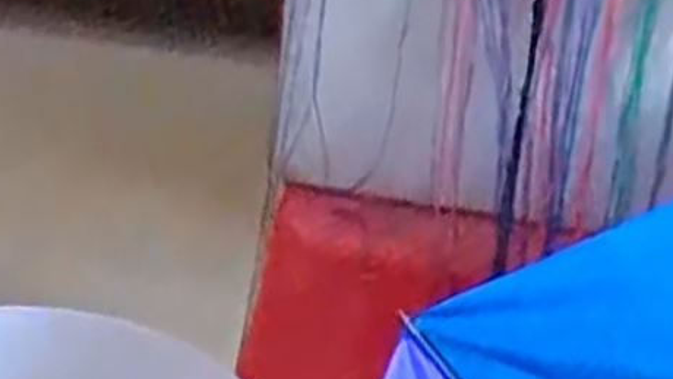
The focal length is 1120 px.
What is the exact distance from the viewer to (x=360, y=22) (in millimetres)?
644

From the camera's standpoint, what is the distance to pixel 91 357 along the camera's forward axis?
68.6 cm

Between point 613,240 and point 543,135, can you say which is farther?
point 543,135

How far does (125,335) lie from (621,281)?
0.32 meters

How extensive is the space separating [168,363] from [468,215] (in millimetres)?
212

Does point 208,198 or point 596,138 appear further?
point 208,198

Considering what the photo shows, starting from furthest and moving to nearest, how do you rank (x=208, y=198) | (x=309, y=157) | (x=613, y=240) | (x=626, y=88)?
(x=208, y=198) → (x=309, y=157) → (x=626, y=88) → (x=613, y=240)

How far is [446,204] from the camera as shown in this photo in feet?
2.18

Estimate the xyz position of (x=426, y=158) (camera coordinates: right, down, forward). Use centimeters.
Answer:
(5.3, -1.8, 66.6)

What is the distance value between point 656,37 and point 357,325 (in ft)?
0.78

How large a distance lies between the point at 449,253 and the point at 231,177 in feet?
3.24

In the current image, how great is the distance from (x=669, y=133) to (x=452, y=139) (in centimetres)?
11.8

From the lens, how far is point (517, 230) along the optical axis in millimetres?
655

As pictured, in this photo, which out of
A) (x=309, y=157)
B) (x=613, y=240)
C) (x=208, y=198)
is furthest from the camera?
(x=208, y=198)

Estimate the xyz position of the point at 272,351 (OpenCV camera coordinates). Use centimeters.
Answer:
(-3.9, 9.9, 68.7)

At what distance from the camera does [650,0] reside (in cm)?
61.1

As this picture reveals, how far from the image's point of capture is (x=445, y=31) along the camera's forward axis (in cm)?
63.1

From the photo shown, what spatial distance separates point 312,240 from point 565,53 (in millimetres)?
188

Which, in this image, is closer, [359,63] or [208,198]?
[359,63]

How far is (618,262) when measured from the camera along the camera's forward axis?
0.51 m

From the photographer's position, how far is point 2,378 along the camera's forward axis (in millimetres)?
666

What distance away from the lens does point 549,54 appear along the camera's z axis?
2.049 feet

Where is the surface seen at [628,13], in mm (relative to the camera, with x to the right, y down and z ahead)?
(157, -95, 613)
